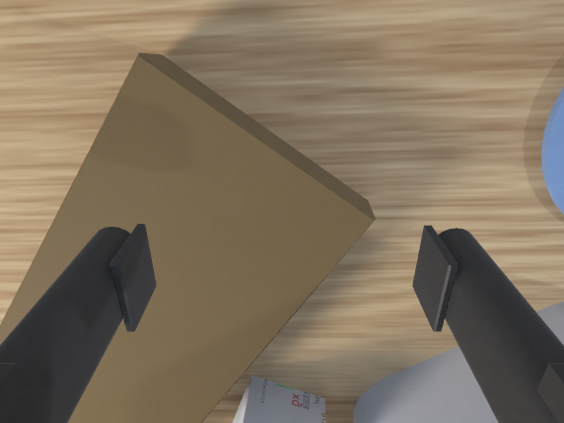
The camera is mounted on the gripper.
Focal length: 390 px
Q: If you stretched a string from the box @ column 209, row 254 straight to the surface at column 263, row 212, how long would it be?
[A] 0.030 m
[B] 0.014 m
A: A
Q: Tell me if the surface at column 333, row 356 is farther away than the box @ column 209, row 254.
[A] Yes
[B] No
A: A
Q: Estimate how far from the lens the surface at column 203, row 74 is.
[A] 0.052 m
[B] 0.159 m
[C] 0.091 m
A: B
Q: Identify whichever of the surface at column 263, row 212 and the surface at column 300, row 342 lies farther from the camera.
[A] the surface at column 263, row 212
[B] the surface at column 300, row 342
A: B
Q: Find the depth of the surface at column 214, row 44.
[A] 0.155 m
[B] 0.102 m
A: A
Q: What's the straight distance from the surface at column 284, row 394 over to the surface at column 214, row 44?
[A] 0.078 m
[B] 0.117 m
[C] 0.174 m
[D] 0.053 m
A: C
